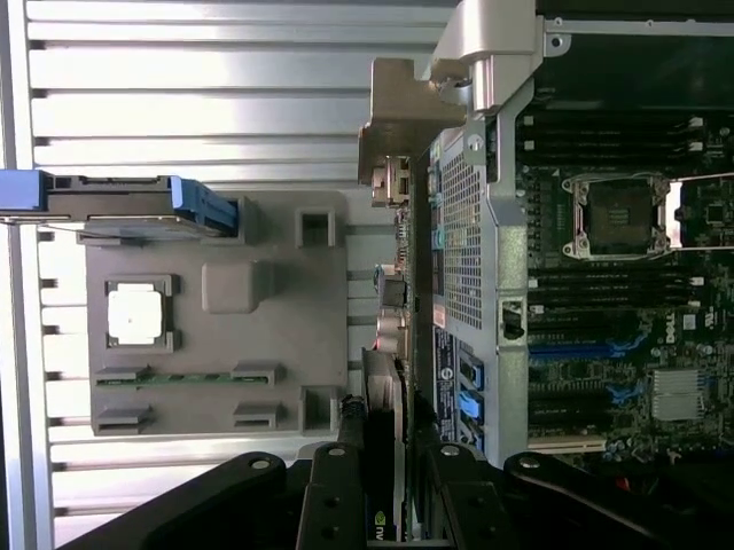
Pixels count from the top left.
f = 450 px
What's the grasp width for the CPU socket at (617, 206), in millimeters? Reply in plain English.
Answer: For the CPU socket at (617, 206), the width is 80 millimeters.
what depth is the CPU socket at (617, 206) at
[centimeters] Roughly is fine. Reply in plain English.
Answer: The camera sees the CPU socket at (617, 206) at a depth of 39 centimeters.
